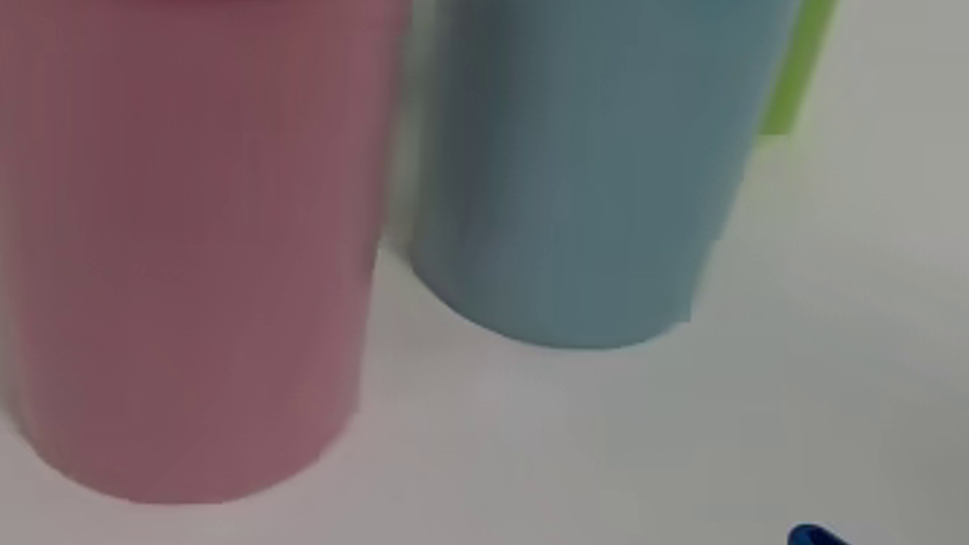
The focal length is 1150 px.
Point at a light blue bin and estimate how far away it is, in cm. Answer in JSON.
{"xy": [613, 51], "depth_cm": 45.7}
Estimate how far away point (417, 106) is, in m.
0.679
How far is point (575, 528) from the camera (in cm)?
45.9
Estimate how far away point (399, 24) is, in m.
0.388
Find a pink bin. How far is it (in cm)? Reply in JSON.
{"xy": [188, 156], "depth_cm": 35.6}
